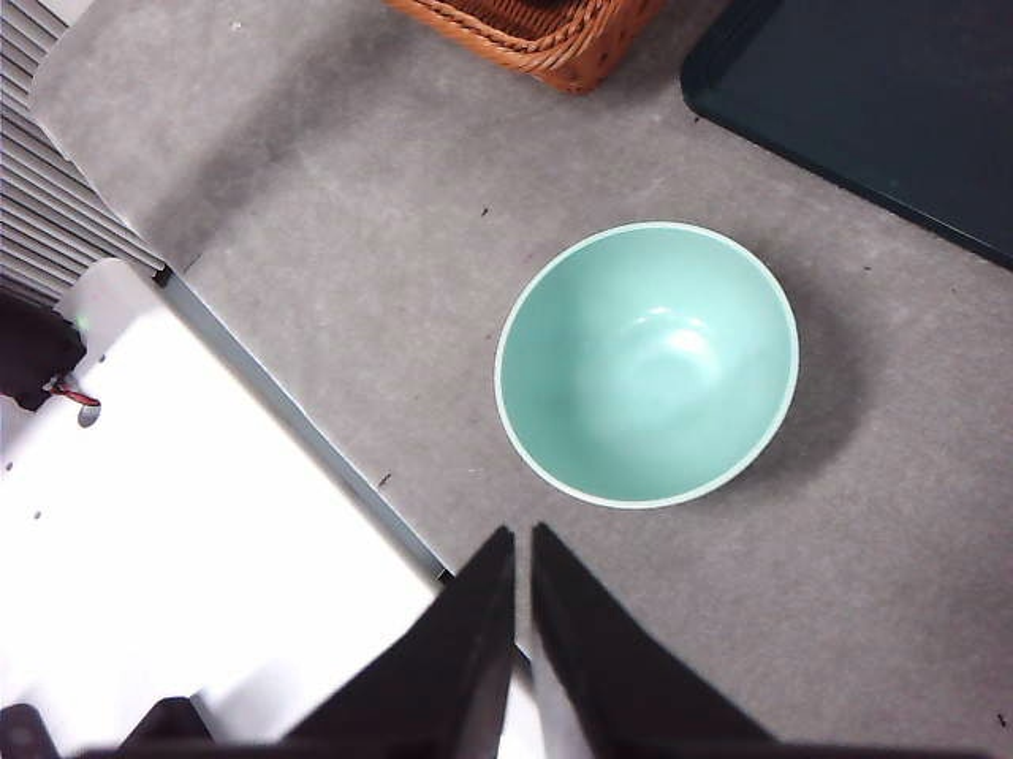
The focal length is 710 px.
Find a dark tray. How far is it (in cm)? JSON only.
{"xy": [887, 103], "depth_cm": 33.2}
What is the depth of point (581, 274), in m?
0.316
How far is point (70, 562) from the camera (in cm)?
42.9
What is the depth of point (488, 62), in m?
0.437
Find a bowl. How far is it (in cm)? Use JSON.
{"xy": [648, 361], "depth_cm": 33.4}
